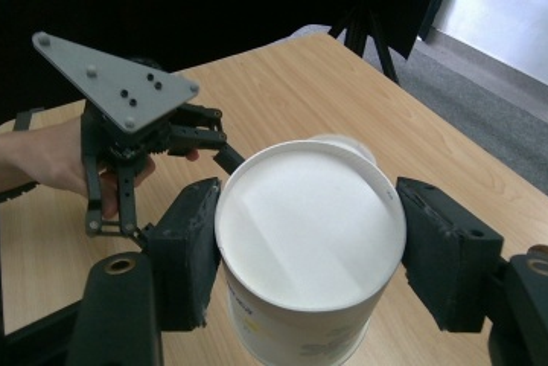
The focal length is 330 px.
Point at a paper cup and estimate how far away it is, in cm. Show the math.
Position in the image: (311, 229)
Edge pixels: (223, 253), (401, 253)
Apparent size = 401 - 223 = 178 px
Real size ≈ 4.4 cm
Distance = focal length * real size / apparent size = 330 * 4.4 / 178 = 8.2 cm
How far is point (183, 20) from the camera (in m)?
1.200
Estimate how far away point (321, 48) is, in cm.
63.6
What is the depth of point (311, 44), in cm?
64.0
